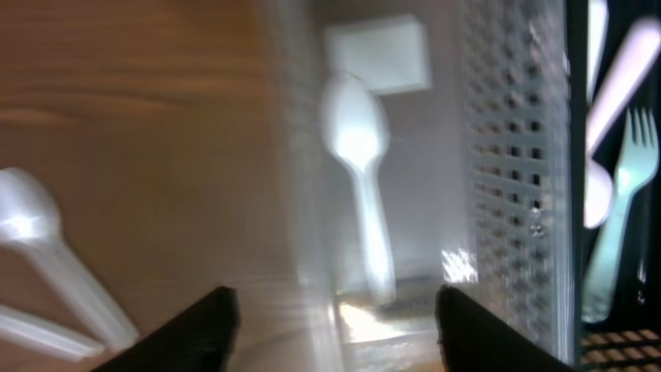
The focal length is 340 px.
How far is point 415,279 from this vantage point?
0.27 m

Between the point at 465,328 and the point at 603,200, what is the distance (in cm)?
24.5

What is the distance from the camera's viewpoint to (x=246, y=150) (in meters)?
0.26

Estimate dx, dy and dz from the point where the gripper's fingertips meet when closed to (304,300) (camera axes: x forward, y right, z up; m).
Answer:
(0.174, -0.022, -0.057)

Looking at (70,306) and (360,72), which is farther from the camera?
(70,306)

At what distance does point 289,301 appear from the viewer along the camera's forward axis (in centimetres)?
27.0

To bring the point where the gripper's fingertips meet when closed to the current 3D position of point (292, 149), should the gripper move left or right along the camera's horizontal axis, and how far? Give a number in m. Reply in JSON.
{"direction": "left", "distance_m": 0.029}

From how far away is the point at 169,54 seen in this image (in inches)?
9.69

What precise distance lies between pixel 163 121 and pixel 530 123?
0.812 feet

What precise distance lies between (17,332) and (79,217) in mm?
114

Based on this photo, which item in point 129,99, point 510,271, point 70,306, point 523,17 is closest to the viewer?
point 523,17

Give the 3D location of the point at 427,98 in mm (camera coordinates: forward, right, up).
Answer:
(248, 70, 65)

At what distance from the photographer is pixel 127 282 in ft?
0.88

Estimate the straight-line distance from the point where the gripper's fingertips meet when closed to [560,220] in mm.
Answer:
141

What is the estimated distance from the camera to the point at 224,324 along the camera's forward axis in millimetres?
95

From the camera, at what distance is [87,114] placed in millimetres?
252

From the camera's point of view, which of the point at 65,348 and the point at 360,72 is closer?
the point at 360,72

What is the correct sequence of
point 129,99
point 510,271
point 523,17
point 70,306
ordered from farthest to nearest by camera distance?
point 70,306 > point 129,99 > point 510,271 > point 523,17

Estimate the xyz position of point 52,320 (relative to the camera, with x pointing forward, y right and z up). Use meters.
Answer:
(0.273, -0.231, -0.110)

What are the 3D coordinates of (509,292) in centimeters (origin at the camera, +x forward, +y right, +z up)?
(23.3, 12.4, -7.4)

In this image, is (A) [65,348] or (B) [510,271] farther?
(A) [65,348]

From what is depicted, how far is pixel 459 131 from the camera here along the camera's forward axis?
0.823 ft

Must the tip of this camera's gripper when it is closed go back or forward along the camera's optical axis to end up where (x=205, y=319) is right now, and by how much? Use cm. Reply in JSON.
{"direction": "back", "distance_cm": 1.8}

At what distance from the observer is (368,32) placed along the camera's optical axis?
0.789 feet

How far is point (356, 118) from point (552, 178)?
129 millimetres

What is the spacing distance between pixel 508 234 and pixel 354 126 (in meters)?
0.13
